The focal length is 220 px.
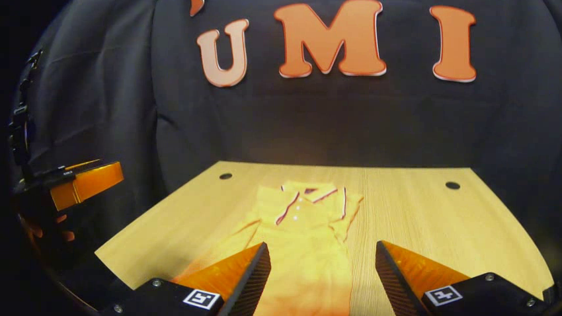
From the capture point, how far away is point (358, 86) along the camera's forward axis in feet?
2.024

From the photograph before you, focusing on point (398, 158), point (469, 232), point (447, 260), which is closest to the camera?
point (447, 260)

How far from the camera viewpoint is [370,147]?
0.705 metres

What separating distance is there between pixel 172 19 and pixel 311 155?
1003mm

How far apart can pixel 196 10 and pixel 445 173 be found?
128.4 cm

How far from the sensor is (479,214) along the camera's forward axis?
0.338 meters

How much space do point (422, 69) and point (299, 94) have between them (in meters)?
0.428

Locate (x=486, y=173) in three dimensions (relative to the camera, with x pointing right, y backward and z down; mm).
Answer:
(792, -536, 78)

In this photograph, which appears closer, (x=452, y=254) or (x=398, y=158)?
(x=452, y=254)

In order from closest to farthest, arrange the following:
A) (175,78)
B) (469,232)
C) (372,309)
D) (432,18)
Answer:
(372,309), (469,232), (432,18), (175,78)

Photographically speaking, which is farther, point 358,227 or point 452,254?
point 358,227

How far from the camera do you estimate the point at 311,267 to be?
1.091ft

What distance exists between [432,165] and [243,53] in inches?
33.83

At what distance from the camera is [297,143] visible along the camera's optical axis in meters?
0.810

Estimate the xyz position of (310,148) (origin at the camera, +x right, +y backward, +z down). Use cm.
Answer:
(11.1, -80.0, -4.1)

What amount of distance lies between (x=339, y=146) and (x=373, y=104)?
0.215 metres

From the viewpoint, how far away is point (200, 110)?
89.6 centimetres

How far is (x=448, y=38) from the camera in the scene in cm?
39.6

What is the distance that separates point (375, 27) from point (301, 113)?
1.396ft

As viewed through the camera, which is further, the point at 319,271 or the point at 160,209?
the point at 160,209

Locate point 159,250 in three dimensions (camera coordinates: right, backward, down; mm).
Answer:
(-293, -393, 240)

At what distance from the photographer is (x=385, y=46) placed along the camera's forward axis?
0.511 m

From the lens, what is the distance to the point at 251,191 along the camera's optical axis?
673mm
